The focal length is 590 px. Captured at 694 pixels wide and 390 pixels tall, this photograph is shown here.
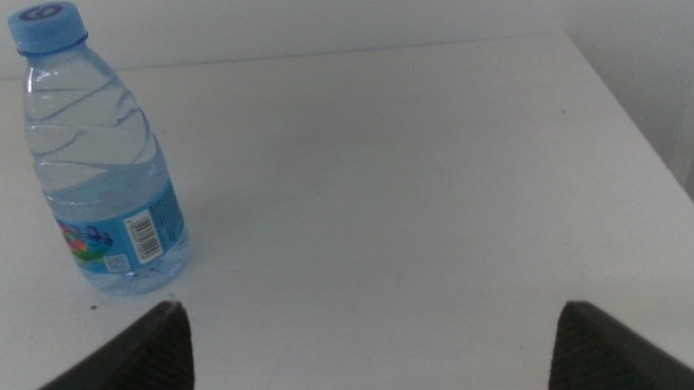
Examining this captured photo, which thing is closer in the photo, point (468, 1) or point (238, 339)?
point (238, 339)

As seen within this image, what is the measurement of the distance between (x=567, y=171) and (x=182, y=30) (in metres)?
0.405

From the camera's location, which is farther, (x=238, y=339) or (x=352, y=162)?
(x=352, y=162)

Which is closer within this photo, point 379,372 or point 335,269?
point 379,372

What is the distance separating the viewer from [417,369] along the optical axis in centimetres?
29.5

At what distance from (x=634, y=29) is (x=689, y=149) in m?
0.155

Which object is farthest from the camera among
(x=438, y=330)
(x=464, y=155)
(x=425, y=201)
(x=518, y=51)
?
(x=518, y=51)

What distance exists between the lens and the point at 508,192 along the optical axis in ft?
1.329

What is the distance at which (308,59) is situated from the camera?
612mm

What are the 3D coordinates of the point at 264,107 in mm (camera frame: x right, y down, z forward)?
(-74, -79, 534)

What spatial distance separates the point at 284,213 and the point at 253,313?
91 millimetres

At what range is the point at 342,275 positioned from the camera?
354mm

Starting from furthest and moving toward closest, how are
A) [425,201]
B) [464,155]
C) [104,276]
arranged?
1. [464,155]
2. [425,201]
3. [104,276]

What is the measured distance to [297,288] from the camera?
0.348m

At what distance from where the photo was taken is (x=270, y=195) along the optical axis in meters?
0.425

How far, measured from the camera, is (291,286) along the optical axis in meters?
0.350

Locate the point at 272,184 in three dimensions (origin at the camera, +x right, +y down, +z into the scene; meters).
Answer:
(-0.055, -0.008, 0.436)

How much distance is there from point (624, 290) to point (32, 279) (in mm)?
351

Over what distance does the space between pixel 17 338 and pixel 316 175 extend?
21.6cm

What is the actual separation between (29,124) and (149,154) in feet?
0.191

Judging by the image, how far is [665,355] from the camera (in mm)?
95

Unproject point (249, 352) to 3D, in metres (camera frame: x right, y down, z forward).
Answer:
(-0.051, 0.083, 0.313)

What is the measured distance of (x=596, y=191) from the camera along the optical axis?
398 millimetres
